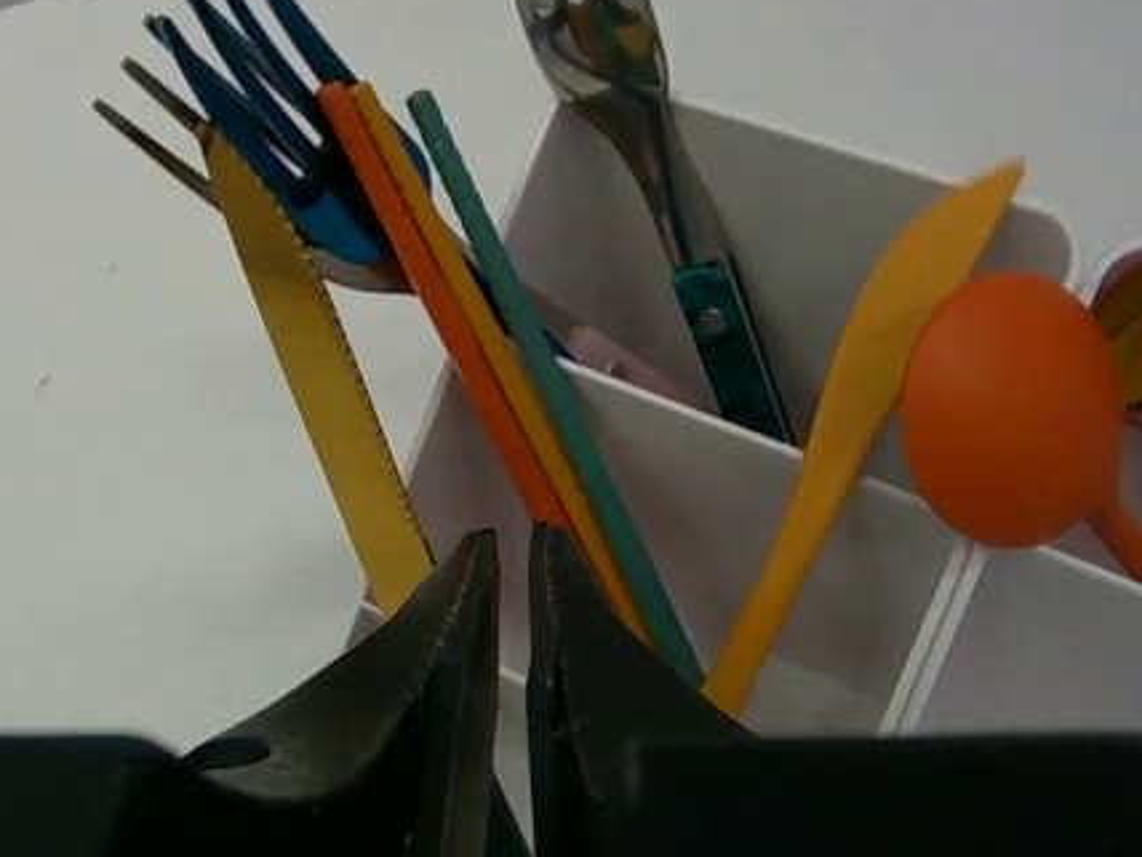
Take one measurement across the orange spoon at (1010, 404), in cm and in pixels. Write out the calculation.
True size ≈ 4.2 cm
Edges: (981, 279), (1044, 544)
Size in pixels = √((1044 - 981)² + (544 - 279)²) = 272 px
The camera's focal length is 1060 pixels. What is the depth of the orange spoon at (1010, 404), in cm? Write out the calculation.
Depth = focal length × true size / size in pixels = 1060 × 4.2 / 272 = 16.4 cm
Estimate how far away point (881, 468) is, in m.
0.175
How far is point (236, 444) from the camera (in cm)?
31.4
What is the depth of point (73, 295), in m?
0.345
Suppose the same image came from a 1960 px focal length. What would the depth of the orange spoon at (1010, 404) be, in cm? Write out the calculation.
Depth = focal length × true size / size in pixels = 1960 × 4.2 / 272 = 30.3 cm
